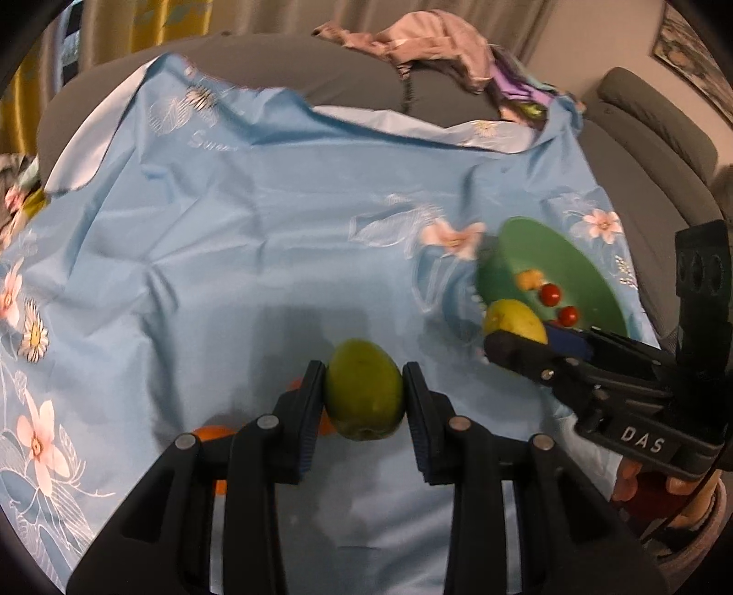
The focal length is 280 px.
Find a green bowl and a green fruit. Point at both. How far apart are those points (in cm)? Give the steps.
Green bowl: at (527, 244), depth ≈ 31.1 cm
Green fruit: at (365, 401), depth ≈ 9.7 cm
Gap across the image ≈ 23.1 cm
Depth gap = 31.1 − 9.7 = 21.4 cm
Distance = √(gap across the image² + depth gap²) = √(23.1² + 21.4²) = 31.5 cm
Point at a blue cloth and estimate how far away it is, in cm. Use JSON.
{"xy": [243, 232], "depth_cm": 22.7}
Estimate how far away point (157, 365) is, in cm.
15.1
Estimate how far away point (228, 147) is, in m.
0.38
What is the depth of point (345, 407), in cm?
9.8
